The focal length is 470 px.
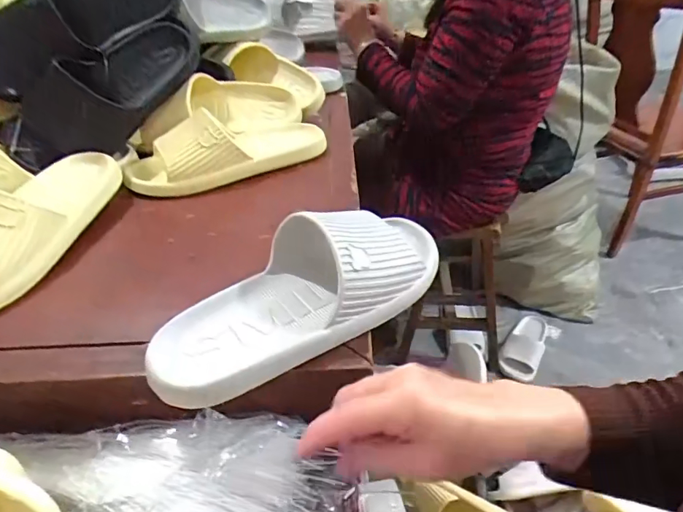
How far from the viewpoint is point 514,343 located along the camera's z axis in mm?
1420

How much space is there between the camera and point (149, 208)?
0.548 metres

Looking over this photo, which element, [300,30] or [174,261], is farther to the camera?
[300,30]

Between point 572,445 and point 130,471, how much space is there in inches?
12.28

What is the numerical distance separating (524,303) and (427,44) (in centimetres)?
95.1

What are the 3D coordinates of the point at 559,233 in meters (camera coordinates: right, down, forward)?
(0.681, -0.072, 1.481)

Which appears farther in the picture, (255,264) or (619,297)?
(619,297)

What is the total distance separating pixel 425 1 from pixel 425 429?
4.556 ft

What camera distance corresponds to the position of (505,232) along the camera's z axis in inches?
59.42

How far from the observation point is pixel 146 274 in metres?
0.459

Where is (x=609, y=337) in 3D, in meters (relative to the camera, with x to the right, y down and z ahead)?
(0.855, 0.259, 1.511)

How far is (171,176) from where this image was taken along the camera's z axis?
576 millimetres

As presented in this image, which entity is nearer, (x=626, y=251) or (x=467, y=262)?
(x=467, y=262)

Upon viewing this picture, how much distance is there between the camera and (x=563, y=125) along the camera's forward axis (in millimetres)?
1357

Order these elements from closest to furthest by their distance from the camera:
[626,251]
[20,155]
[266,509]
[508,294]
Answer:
1. [266,509]
2. [20,155]
3. [508,294]
4. [626,251]

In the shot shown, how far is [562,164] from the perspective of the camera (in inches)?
44.97

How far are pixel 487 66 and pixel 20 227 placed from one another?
2.460 ft

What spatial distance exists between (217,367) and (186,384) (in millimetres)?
23

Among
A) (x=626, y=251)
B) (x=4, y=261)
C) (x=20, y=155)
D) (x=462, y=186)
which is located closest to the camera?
(x=4, y=261)

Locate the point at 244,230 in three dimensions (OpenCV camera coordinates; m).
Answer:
(-0.106, -0.028, 0.518)

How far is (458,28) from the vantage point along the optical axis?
2.836ft

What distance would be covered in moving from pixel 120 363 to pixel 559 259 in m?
1.438

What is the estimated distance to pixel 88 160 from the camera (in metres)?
0.574
